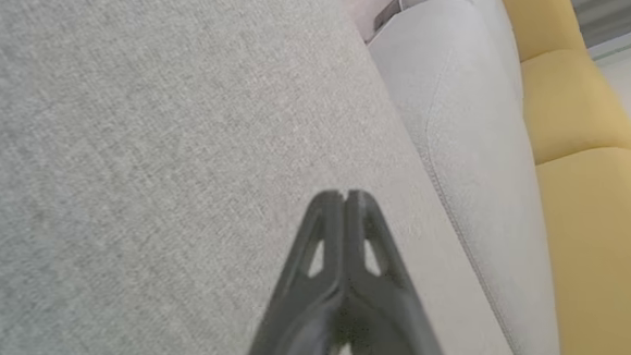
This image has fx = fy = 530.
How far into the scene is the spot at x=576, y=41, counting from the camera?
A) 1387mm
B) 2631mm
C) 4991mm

B)

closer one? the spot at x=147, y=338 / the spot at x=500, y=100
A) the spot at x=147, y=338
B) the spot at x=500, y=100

A)

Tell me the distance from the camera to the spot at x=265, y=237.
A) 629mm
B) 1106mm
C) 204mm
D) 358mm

C)

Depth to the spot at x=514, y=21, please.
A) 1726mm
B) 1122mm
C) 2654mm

C)

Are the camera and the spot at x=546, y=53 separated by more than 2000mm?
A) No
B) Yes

B)

